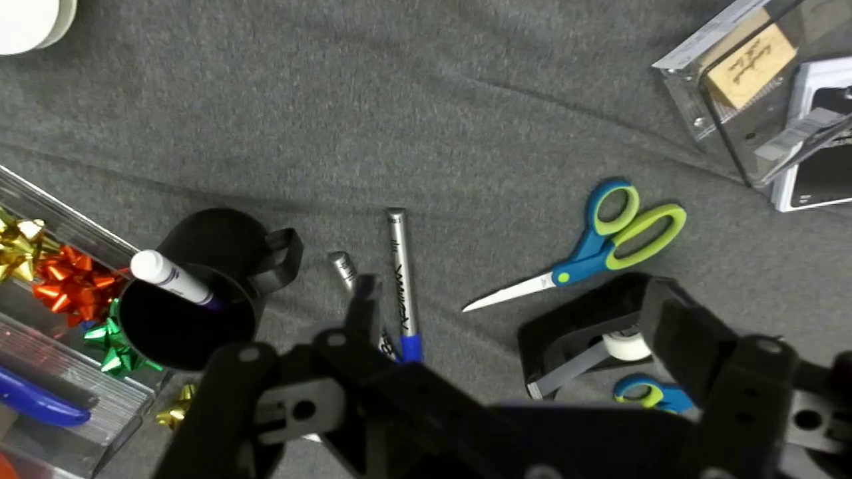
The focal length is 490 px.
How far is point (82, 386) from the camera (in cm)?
39.6
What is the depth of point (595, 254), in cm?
42.6
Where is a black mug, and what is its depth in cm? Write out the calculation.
Location: (243, 258)
Opposite edges: (158, 247), (258, 323)
Span in pixels = √((258 − 158)² + (323 − 247)²) = 126 px
Real span ≈ 8.0 cm
Distance from the camera = focal length × real span ÷ span in pixels = 490 × 8.0 ÷ 126 = 31.1 cm
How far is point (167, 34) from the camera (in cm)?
32.8
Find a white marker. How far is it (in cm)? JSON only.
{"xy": [155, 270], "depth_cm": 25.8}
